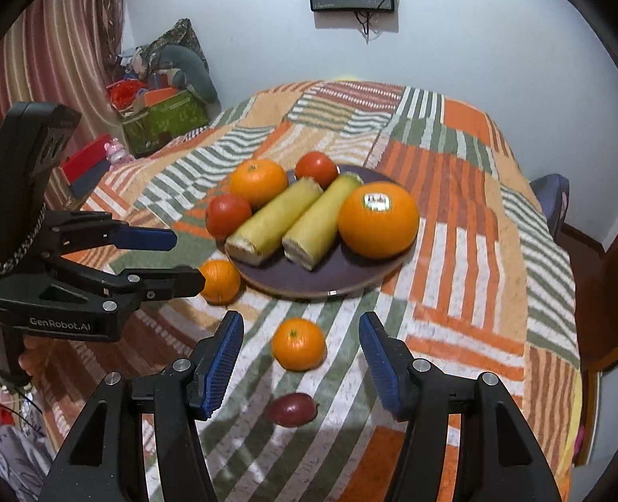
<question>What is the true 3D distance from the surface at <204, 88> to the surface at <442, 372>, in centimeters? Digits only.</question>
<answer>171.5</answer>
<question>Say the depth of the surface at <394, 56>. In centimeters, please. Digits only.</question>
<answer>86.3</answer>
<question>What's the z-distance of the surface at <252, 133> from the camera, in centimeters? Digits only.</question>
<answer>45.3</answer>
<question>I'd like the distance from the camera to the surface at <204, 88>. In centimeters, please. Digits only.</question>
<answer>120.9</answer>
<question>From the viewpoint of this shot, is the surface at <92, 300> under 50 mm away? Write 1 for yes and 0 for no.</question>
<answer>0</answer>
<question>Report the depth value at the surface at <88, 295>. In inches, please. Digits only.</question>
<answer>2.9</answer>
